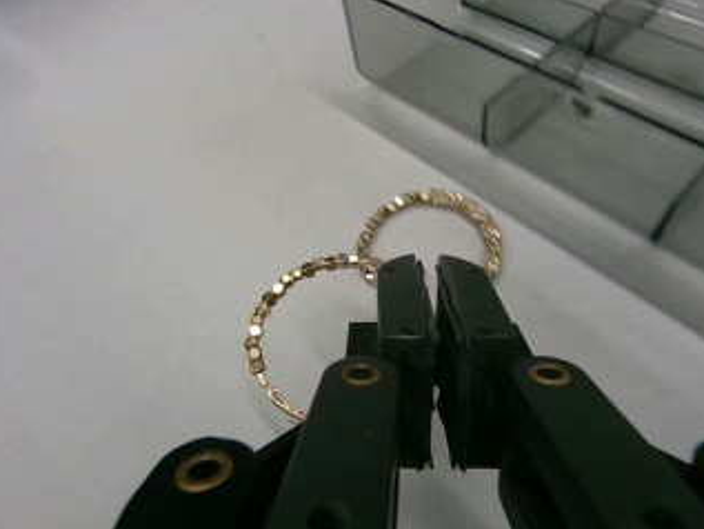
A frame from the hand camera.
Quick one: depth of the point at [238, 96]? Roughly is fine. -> 204 millimetres.
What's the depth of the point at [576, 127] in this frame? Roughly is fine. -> 119 millimetres.
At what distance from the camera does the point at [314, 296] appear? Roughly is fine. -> 144 millimetres.
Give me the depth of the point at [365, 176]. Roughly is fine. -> 167 millimetres.
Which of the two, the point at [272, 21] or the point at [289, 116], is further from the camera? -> The point at [272, 21].
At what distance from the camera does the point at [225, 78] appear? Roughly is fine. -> 213 millimetres.
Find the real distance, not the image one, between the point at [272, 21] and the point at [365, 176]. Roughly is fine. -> 117 millimetres.
